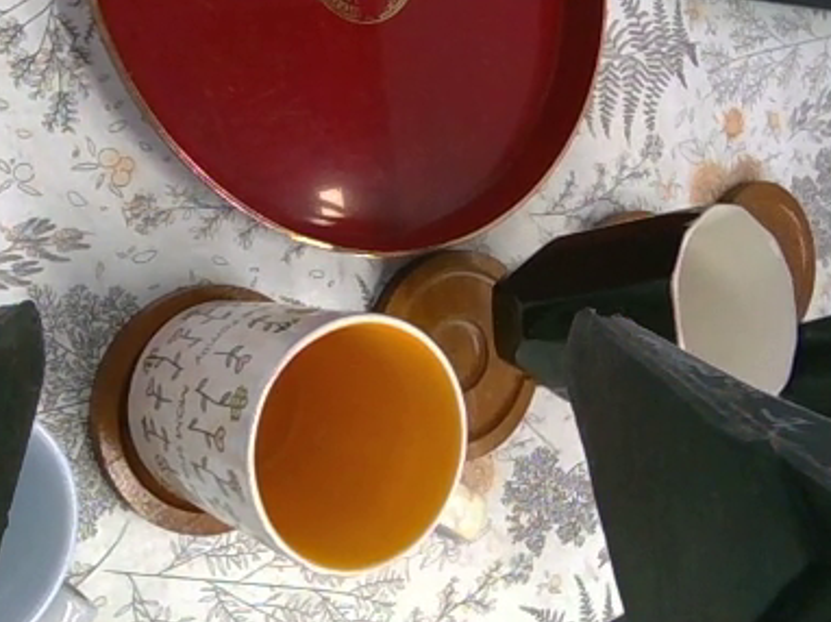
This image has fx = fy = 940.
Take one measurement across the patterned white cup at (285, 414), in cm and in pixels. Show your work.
Actual span ≈ 13.4 cm
Edges: (141, 355), (453, 484)
Span in the image = √((453 - 141)² + (484 - 355)²) = 338 px
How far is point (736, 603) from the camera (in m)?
0.092
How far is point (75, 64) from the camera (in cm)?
39.5
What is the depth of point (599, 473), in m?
0.137
